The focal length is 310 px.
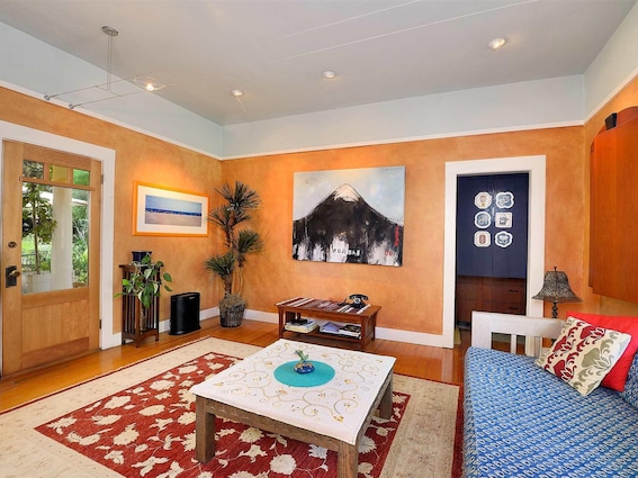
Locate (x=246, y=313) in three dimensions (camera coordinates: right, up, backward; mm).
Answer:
(-1140, -1186, -4920)

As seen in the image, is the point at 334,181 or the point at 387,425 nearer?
the point at 387,425

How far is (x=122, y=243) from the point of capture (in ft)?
12.3

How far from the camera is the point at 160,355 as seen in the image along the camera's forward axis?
3.37 m

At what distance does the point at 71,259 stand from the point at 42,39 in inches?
84.1

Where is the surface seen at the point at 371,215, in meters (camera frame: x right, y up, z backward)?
(0.71, 0.32, -4.04)

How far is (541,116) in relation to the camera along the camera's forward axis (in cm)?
330

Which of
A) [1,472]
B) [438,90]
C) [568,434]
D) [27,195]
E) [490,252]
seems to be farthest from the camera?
[490,252]

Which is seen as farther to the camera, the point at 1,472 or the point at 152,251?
the point at 152,251

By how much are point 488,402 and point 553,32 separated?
3.04 metres

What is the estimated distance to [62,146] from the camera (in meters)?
3.19

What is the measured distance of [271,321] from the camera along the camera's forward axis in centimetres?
474

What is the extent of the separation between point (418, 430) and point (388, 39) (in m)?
3.22

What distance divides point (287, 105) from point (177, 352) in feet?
11.2

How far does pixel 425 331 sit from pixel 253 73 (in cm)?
370

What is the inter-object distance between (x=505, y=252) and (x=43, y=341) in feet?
18.4

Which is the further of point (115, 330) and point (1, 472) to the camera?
point (115, 330)

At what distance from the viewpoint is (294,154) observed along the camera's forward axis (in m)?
4.59

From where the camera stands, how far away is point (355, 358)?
2.26 m

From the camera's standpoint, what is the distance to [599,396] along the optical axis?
167 centimetres

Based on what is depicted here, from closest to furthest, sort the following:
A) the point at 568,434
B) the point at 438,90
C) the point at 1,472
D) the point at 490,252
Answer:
the point at 568,434, the point at 1,472, the point at 438,90, the point at 490,252

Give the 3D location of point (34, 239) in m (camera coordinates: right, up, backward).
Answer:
(-2.75, 0.00, -3.05)

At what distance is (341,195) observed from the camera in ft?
13.8
